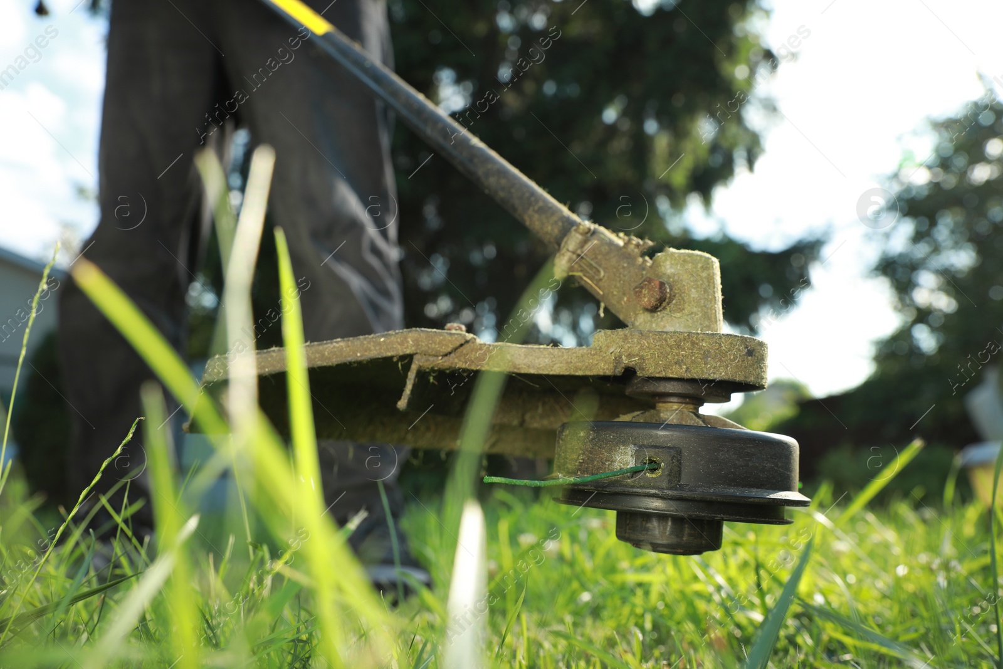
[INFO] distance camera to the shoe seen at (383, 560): 4.6 ft.
